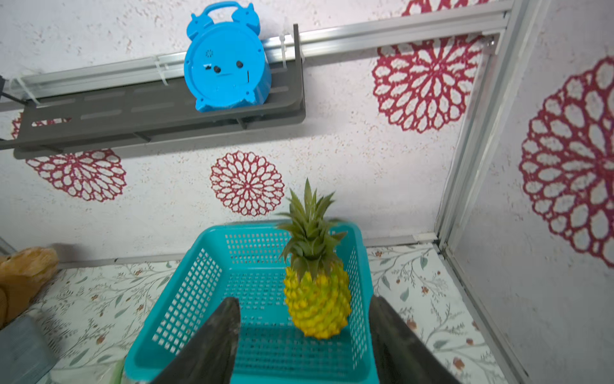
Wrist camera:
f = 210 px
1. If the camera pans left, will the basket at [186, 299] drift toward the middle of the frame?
Yes
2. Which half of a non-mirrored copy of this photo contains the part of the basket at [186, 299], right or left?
Left
